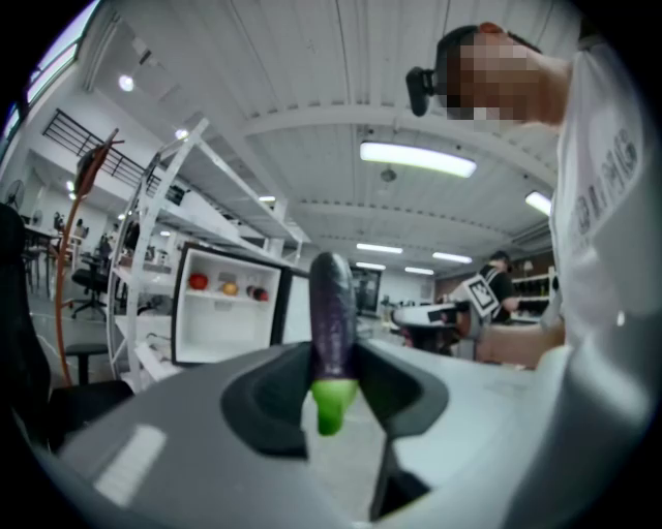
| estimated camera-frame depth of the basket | No basket visible. |
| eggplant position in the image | <334, 305> |
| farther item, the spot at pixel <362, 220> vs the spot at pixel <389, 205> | The spot at pixel <362, 220>. |
